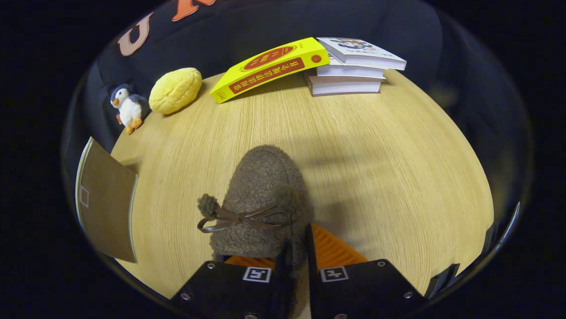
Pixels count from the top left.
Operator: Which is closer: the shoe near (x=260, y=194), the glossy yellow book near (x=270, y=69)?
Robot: Weighing the shoe near (x=260, y=194) against the glossy yellow book near (x=270, y=69) for camera distance, the nearer is the shoe.
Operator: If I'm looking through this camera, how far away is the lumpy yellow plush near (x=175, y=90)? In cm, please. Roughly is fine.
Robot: The lumpy yellow plush near (x=175, y=90) sits 31 cm from the camera.
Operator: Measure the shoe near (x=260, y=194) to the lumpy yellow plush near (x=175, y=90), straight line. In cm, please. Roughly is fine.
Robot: The shoe near (x=260, y=194) and the lumpy yellow plush near (x=175, y=90) sit about 39 cm from each other.
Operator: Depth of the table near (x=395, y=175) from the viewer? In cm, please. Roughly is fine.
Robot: In this image, the depth of the table near (x=395, y=175) is roughly 17 cm.
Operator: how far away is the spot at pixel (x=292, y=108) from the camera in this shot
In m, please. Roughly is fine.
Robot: The depth of the spot at pixel (x=292, y=108) is 0.27 m.
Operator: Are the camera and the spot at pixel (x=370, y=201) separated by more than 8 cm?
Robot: yes
